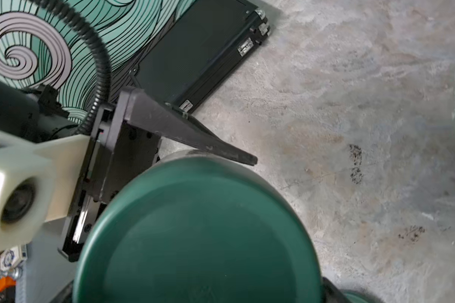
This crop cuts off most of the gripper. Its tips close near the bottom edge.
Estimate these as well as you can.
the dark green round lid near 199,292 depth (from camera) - 8.2 centimeters
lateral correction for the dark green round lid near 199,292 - 0.1 centimeters right
